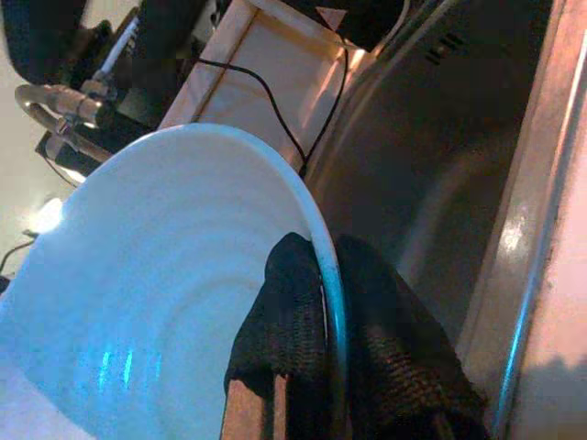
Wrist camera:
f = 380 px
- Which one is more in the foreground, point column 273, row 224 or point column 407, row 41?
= point column 273, row 224
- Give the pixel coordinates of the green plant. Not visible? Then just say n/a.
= n/a
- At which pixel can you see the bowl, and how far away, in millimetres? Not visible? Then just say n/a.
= column 165, row 302, 167 millimetres
